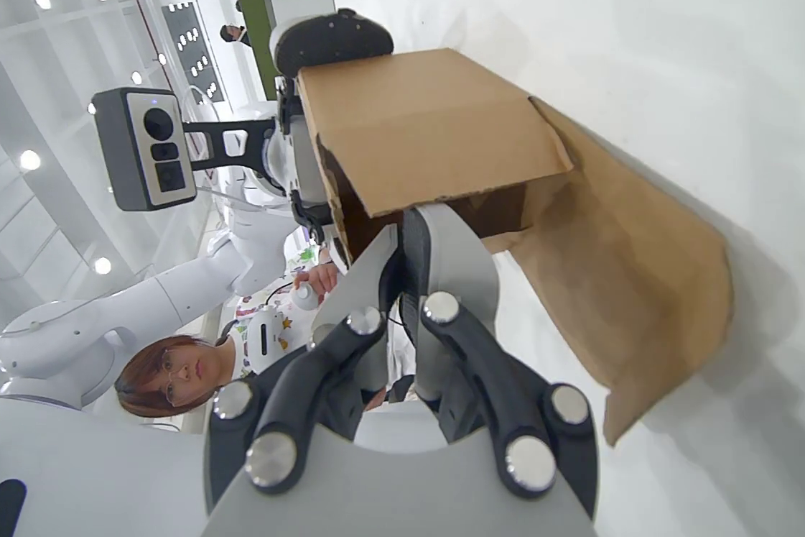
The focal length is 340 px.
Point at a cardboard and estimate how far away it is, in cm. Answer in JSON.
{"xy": [628, 273], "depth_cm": 9.7}
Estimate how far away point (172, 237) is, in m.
5.454
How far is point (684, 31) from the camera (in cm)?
6.8
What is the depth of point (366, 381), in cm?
8.5
